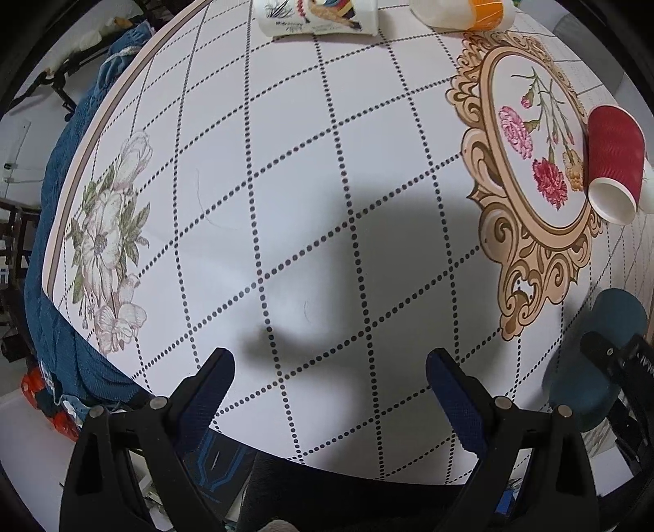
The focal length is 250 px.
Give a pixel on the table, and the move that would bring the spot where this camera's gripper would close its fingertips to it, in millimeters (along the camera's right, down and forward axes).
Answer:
(285,184), offset (-26, -92, 14)

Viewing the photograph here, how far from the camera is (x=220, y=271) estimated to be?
0.481 feet

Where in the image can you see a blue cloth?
(51, 334)

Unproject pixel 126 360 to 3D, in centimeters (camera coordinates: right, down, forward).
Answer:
(-16.9, 6.9, 15.0)

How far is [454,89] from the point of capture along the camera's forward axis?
13.9 centimetres

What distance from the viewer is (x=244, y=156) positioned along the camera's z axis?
0.471 feet

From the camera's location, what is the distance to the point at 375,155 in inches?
5.63

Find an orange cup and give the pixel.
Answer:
[462,12]

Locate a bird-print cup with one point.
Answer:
(319,16)

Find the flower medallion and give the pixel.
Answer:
(531, 135)

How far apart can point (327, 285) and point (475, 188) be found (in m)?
0.12

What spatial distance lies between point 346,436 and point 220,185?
190 millimetres

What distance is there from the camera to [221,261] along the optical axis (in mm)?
146

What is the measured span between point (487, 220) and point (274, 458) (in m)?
0.23

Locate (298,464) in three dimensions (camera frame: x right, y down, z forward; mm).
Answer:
(-23, 143, 153)

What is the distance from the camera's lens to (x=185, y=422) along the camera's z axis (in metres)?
0.06

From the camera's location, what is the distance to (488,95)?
139 millimetres

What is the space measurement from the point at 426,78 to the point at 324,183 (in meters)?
0.13

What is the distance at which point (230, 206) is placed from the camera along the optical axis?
0.476ft

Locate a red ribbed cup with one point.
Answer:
[613,163]
